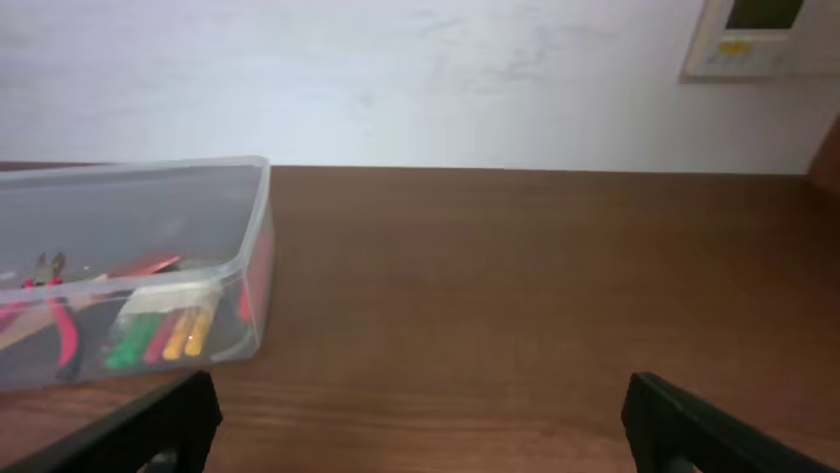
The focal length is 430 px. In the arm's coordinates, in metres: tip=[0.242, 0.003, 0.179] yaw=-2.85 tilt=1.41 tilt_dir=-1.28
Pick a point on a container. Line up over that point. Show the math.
Container: at (138, 241)
Spot straight below the gripper: below the picture
Gap right in the picture ≈ -0.288 m
Gap up in the picture ≈ 0.296 m
Picture right, in the arm's axes = (cos(yaw), sin(yaw)) = (cos(-2.85), sin(-2.85)) = (-0.958, -0.287)
Picture up, in the arm's axes = (-sin(yaw), cos(yaw)) = (0.287, -0.958)
Move = gap right × picture right + gap up × picture up = -0.288 × (-0.958, -0.287) + 0.296 × (0.287, -0.958) = (0.361, -0.201) m
Target = tip + move = (0.242, 0.003) + (0.361, -0.201) = (0.603, -0.198) m
Distance to move = √(0.361² + (-0.201)²) = 0.413 m
Lined up to begin with (within 0.02 m)? 0.413 ≥ 0.02, so no
